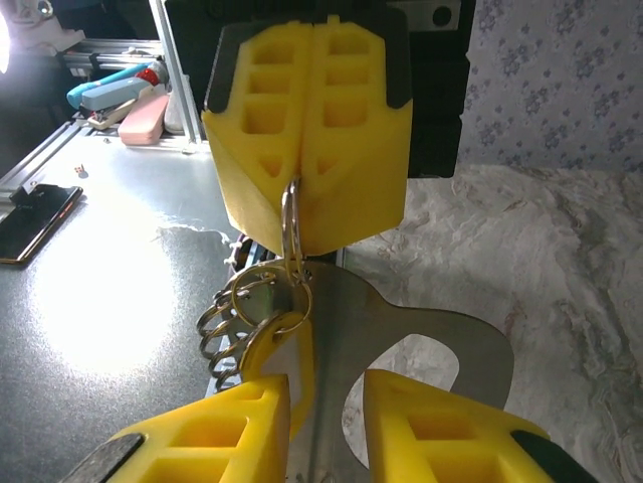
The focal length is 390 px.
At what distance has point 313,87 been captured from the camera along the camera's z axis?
0.315 ft

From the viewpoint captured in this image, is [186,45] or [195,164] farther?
[195,164]

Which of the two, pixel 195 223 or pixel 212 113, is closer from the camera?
pixel 212 113

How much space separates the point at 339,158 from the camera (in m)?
0.085

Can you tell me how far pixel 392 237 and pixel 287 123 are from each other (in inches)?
18.99

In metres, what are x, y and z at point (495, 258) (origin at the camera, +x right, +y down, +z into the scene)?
(0.235, 0.022, 0.532)

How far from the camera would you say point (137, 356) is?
0.427 metres

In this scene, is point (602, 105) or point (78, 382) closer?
point (78, 382)

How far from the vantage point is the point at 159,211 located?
60.2 cm

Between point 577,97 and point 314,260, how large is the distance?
0.746 m

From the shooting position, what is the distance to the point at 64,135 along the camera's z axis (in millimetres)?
776

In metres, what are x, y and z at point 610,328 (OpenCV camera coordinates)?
(0.333, 0.100, 0.450)

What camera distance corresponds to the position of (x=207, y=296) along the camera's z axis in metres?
0.487

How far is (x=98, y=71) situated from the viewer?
40.74 inches

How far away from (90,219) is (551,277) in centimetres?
65.8

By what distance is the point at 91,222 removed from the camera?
0.585 meters

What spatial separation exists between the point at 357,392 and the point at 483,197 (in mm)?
390
